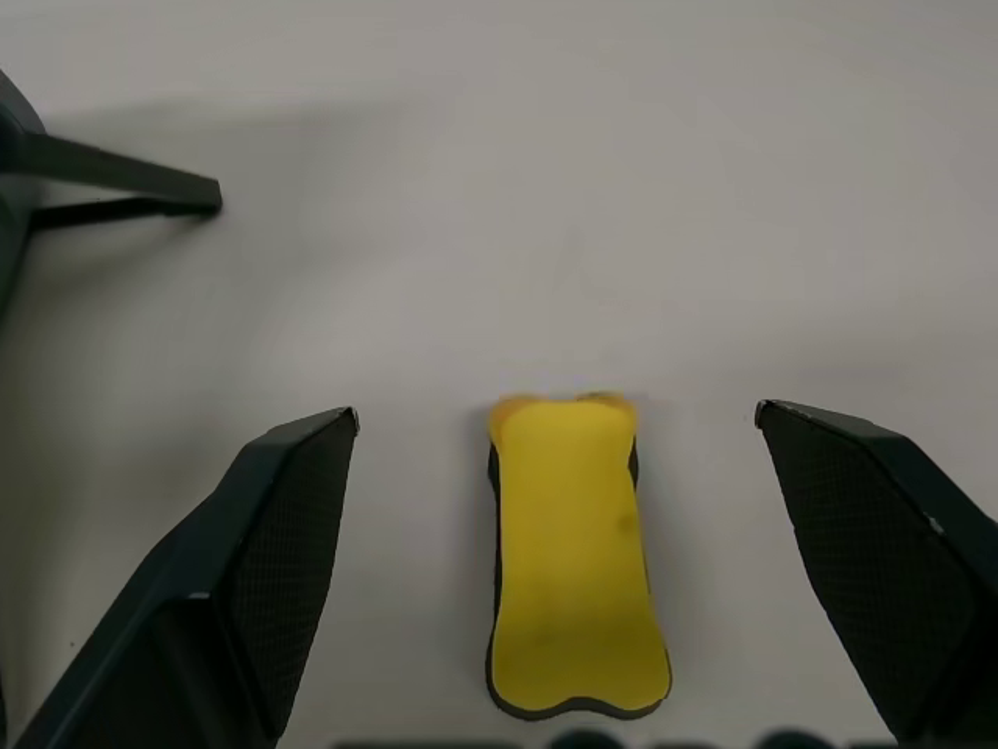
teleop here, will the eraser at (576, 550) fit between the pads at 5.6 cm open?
yes
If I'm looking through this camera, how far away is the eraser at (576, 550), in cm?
about 13 cm
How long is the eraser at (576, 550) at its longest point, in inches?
about 3 in
